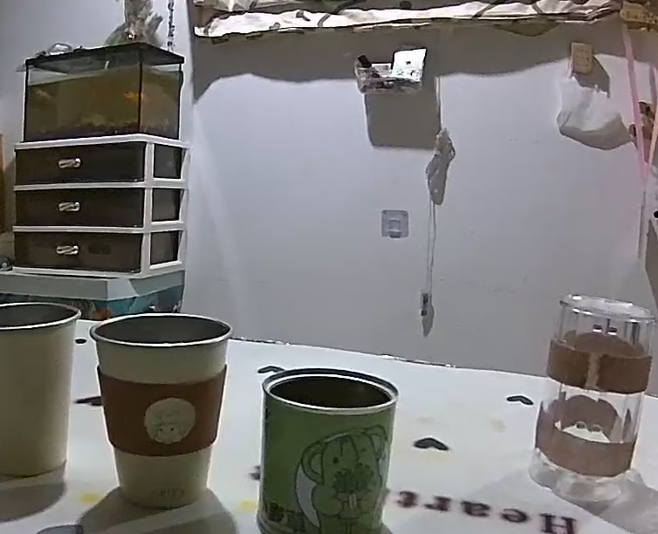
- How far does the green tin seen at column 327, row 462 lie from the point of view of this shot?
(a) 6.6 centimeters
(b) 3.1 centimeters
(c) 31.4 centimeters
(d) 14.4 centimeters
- (c)
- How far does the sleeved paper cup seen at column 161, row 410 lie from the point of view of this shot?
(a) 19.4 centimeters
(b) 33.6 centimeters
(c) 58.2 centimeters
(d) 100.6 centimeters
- (b)
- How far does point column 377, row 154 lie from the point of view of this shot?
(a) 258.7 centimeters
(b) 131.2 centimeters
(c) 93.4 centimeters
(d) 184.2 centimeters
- (b)
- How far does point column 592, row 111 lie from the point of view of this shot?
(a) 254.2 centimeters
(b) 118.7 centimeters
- (b)
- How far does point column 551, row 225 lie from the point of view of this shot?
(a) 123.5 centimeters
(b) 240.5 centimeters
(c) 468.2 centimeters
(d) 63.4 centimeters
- (a)
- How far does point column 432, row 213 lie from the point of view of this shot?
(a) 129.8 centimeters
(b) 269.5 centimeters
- (a)
